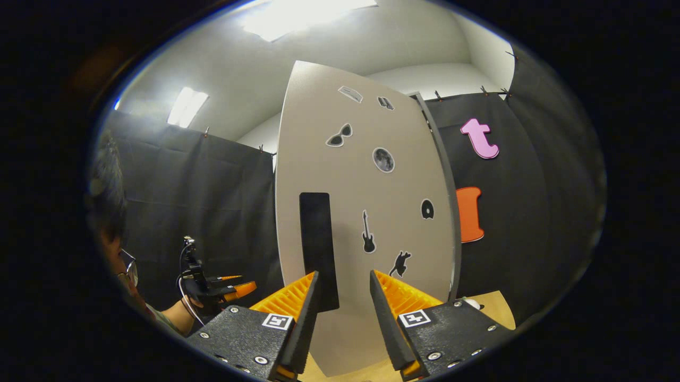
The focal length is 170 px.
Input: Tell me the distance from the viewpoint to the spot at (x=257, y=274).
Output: It's 88.6cm away.
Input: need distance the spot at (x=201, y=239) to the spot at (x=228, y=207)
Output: Around 33.6cm, point to point.
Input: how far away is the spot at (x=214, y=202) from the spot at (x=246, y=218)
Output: About 26.8cm.
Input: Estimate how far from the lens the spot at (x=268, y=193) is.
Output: It's 114.6cm away.
